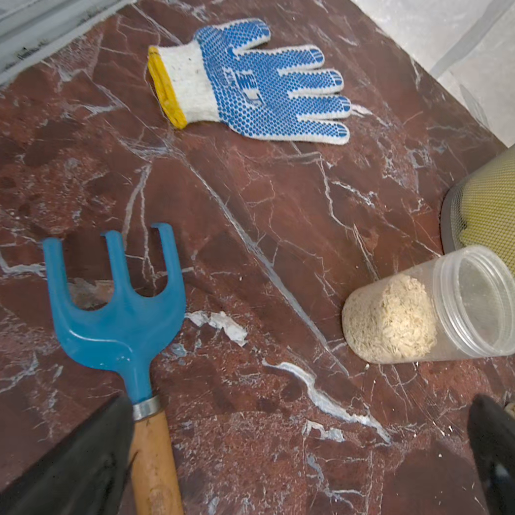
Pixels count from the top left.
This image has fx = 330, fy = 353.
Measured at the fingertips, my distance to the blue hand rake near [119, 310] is 15.0 cm.
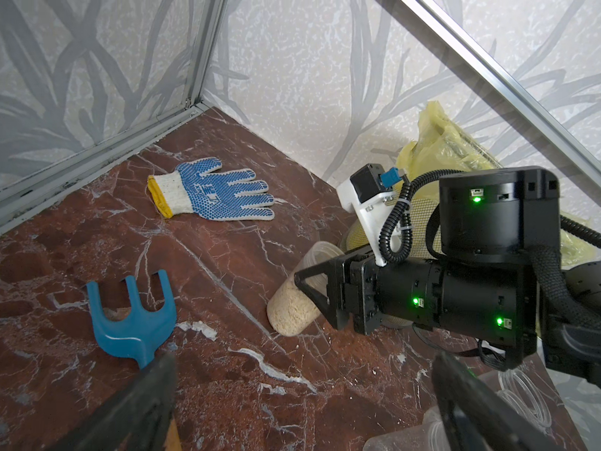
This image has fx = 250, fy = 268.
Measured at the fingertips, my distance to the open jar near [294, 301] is 22.9 cm.
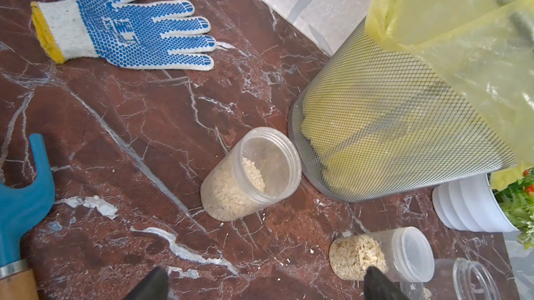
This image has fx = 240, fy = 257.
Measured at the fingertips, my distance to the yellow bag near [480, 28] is 19.6 cm.
